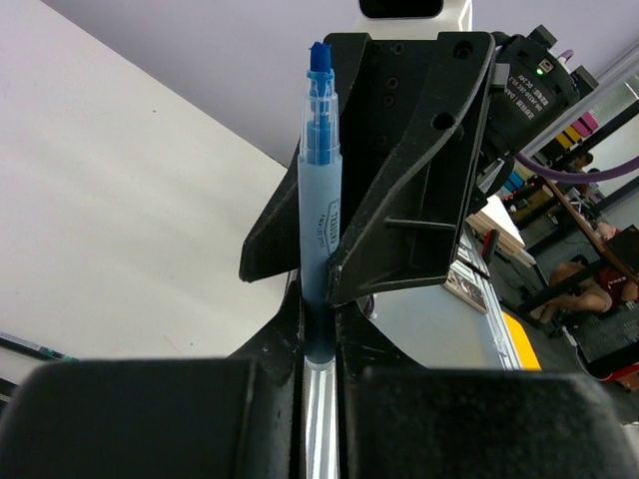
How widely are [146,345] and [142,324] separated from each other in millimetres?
22

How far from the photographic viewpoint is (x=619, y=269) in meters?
2.96

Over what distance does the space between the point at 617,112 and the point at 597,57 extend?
4.86m

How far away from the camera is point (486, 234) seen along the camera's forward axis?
1141 mm

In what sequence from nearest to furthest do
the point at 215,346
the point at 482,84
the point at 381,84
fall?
the point at 482,84 < the point at 381,84 < the point at 215,346

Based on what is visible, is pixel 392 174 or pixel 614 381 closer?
pixel 392 174

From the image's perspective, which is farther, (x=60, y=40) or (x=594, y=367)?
(x=594, y=367)

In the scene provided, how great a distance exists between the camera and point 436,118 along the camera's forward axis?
143mm

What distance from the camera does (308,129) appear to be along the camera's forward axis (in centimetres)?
9.5

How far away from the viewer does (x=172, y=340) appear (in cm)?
38.2

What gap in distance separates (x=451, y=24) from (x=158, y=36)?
0.65 m

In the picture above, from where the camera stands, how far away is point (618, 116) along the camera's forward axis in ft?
13.83

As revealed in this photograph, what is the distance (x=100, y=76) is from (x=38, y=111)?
0.14 m

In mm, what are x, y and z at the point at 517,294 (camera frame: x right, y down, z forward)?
(1842, 512, 3721)

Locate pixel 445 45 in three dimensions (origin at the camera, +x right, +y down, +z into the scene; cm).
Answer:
(4.7, -7.7, 15.1)

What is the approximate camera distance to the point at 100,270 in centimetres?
37.9

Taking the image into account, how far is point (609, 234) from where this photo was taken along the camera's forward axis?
128.18 inches

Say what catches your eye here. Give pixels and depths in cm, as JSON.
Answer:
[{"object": "highlighter", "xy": [319, 230], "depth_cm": 10.7}, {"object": "thin dark pen", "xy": [30, 347], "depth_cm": 29.7}]
